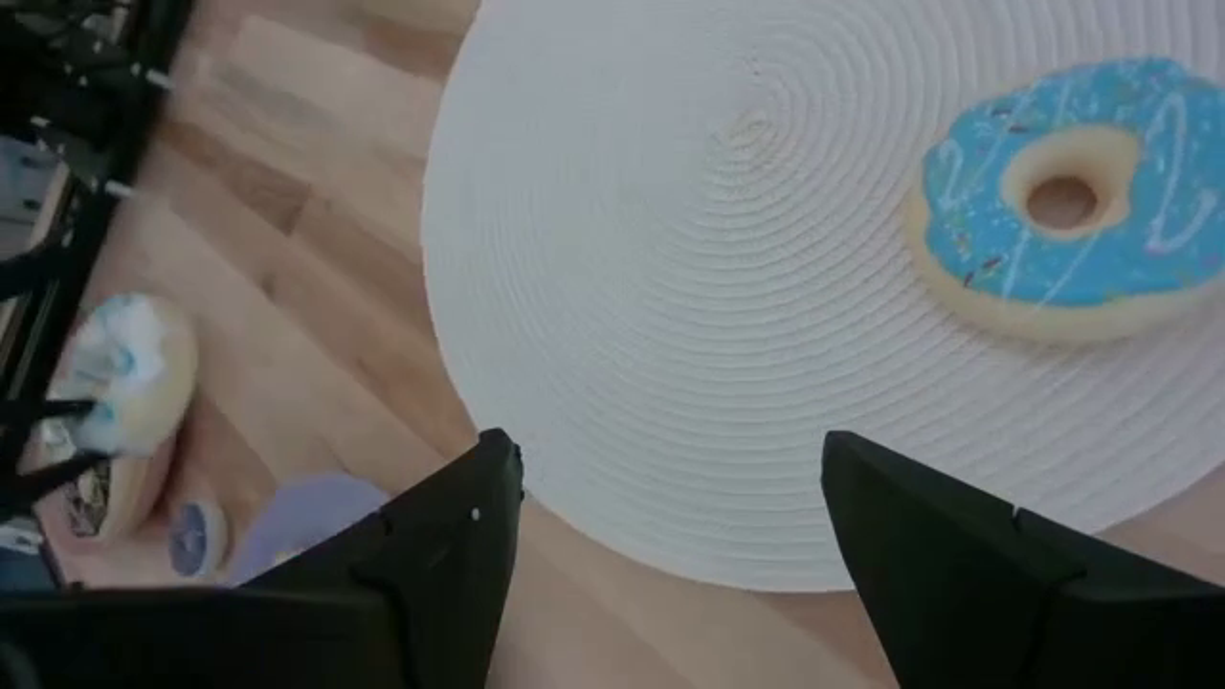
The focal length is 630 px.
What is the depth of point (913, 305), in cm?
21.1
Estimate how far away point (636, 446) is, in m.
0.259
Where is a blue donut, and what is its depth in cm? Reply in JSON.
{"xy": [1155, 255], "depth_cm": 15.5}
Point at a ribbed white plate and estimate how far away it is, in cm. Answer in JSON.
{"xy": [686, 314], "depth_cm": 25.6}
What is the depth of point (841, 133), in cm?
23.3
